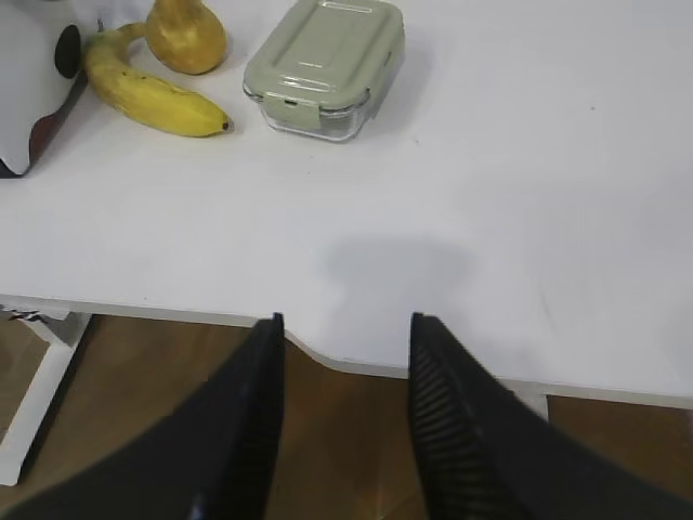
The image puts the banana at x=147, y=90 at a depth of 0.446 m.
Of the surface at x=311, y=309 and the lunch box at x=325, y=65, the camera is farther from the lunch box at x=325, y=65.
From the lens, the pear at x=186, y=33 is about 0.474 m away.
The pear at x=186, y=33 lies at a distance from the surface at x=586, y=120 of about 0.353 m.
The surface at x=651, y=40 has a depth from the camera of 0.504 m.
The image puts the surface at x=119, y=391 at a depth of 1.220 m.
Looking at the surface at x=104, y=424 and the surface at x=591, y=106, the one further back is the surface at x=104, y=424.
From the viewpoint of this photo, the surface at x=365, y=502 is 1.052 m away.
